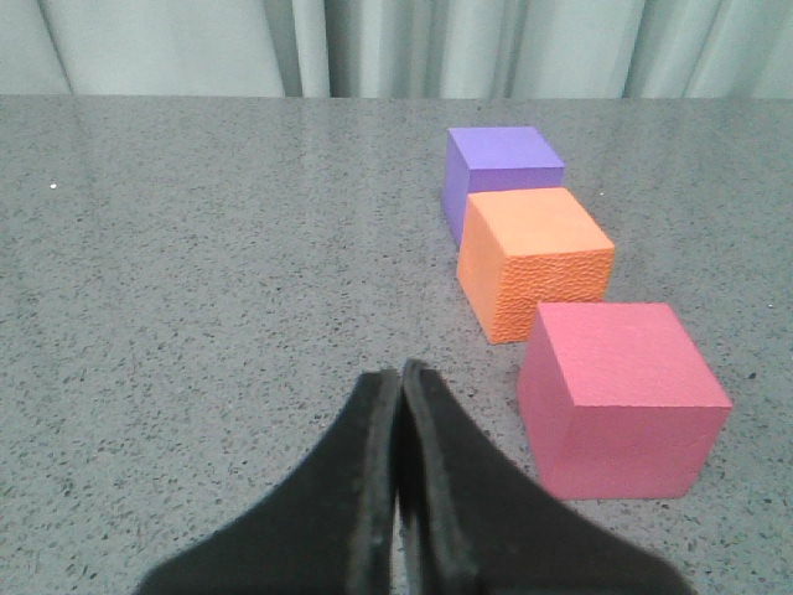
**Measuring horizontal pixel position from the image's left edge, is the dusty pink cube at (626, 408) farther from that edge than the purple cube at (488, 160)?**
yes

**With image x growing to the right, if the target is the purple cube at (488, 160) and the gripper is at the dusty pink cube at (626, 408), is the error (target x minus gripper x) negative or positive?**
negative

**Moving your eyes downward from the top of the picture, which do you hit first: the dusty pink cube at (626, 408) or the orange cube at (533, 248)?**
the orange cube

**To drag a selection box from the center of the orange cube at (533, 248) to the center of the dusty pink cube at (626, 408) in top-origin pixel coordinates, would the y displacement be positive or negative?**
positive

